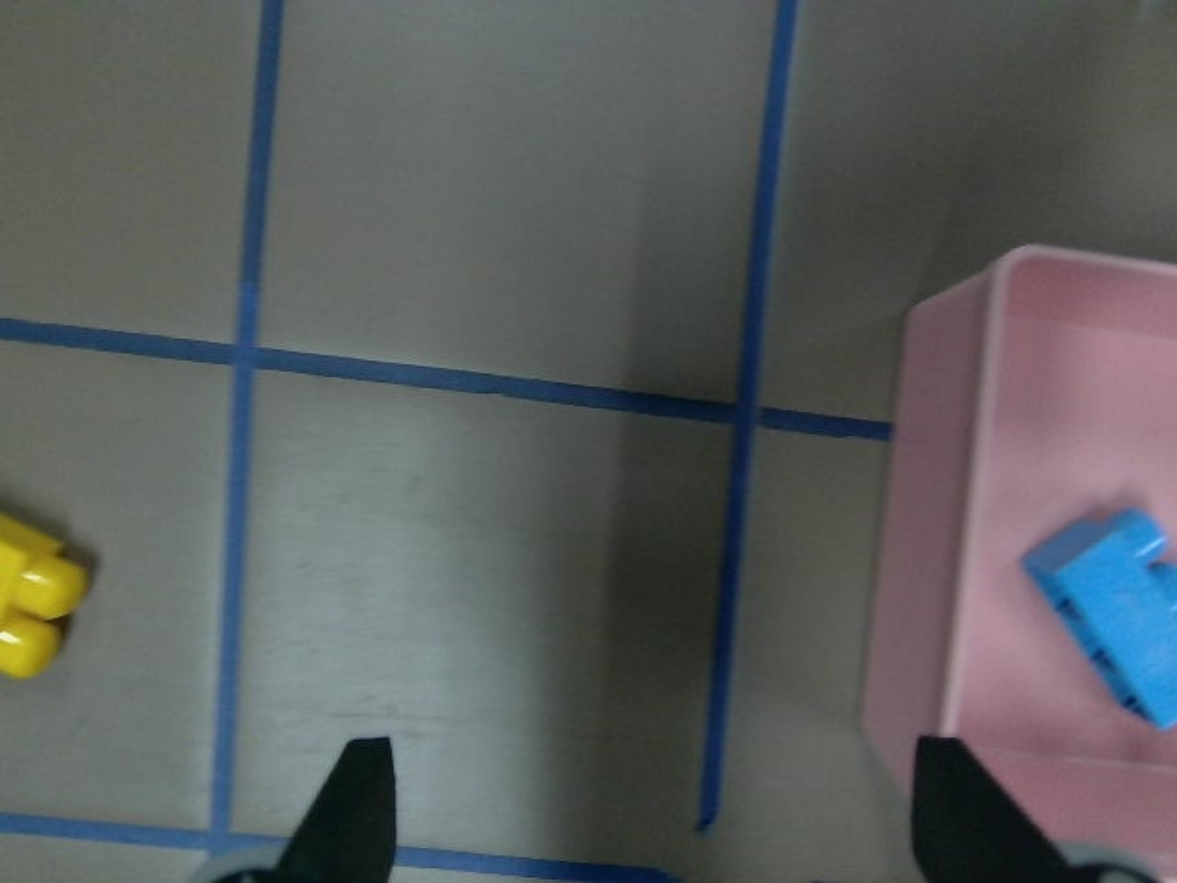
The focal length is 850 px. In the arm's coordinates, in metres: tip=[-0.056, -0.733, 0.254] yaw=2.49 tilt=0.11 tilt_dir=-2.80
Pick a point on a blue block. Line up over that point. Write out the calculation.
Blue block: pixel (1097, 571)
Where the gripper would land: (591, 551)
Gap right in the image ≈ 0.231 m
Gap up in the image ≈ -0.011 m
Image right, in the arm's axes = (cos(yaw), sin(yaw)) = (cos(2.49), sin(2.49)) = (-0.795, 0.606)
Image up, in the arm's axes = (-sin(yaw), cos(yaw)) = (-0.606, -0.795)
Move = gap right × image right + gap up × image up = 0.231 × (-0.795, 0.606) + (-0.011) × (-0.606, -0.795) = (-0.177, 0.149) m
Goal = tip + move = (-0.056, -0.733) + (-0.177, 0.149) = (-0.233, -0.584) m
Distance to move = √((-0.177)² + 0.149²) = 0.231 m
Lined up before the move (within 0.02 m)? 0.231 ≥ 0.02, so no
